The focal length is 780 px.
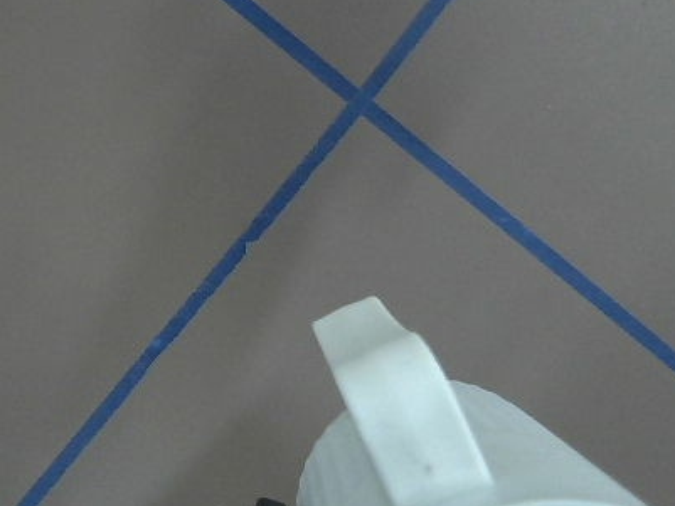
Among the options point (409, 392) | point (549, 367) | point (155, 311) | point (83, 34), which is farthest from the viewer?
point (549, 367)

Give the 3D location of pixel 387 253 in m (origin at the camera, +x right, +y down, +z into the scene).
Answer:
(0.029, 0.000, 0.461)

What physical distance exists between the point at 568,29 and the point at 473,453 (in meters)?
0.348

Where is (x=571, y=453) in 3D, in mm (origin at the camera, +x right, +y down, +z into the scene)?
(51, 44, 178)

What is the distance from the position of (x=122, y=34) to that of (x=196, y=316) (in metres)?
0.166

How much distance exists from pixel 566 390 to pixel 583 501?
0.356 m

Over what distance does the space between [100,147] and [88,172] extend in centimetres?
1.6

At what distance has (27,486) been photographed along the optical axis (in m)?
0.472

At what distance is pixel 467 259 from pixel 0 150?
0.274 m

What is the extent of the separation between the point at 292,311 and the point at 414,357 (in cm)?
30.7

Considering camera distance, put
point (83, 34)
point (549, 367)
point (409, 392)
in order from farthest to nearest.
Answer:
point (549, 367) > point (83, 34) > point (409, 392)

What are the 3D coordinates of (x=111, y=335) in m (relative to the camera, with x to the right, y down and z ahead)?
(-0.134, 0.049, 0.456)

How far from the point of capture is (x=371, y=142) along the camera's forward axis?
446 millimetres

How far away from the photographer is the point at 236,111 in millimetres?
435

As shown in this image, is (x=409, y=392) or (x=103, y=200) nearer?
(x=409, y=392)

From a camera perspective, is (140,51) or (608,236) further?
(608,236)

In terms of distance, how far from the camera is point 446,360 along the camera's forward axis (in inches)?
18.88

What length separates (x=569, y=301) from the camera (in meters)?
0.479

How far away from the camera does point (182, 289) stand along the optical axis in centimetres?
45.4

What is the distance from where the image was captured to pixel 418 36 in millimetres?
436

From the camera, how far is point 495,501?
0.481 ft

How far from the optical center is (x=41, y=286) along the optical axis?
44.5 centimetres

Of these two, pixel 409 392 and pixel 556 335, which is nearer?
pixel 409 392
